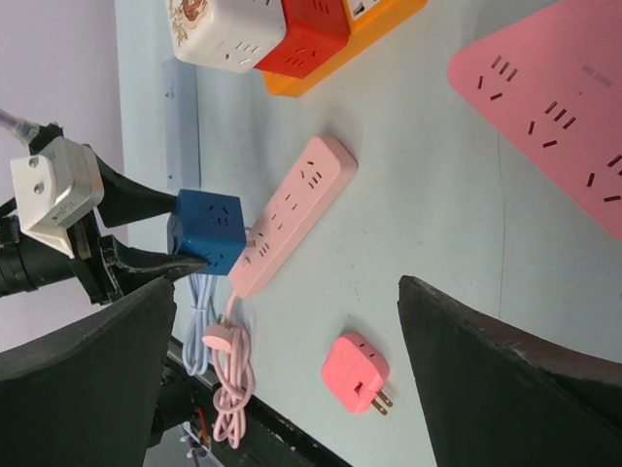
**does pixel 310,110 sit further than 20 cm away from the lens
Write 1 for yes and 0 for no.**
1

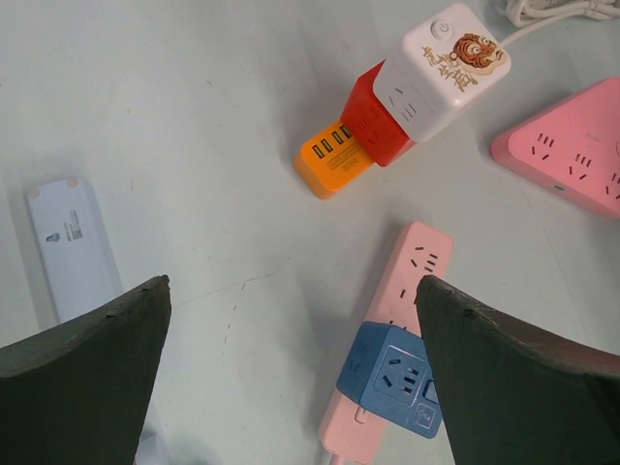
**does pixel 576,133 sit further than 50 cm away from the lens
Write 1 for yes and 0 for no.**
0

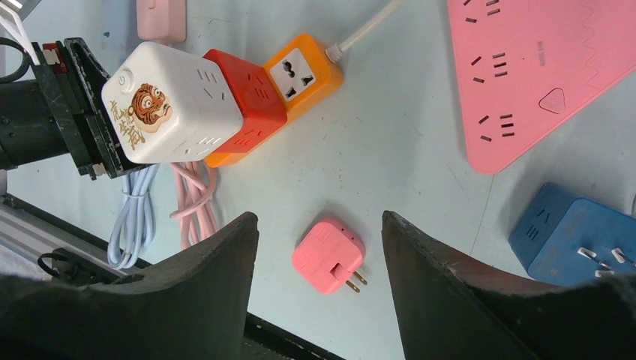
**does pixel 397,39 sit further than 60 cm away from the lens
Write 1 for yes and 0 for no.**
0

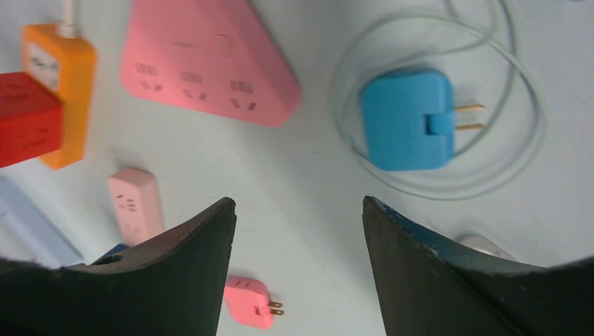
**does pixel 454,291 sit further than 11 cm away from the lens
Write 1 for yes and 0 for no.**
0

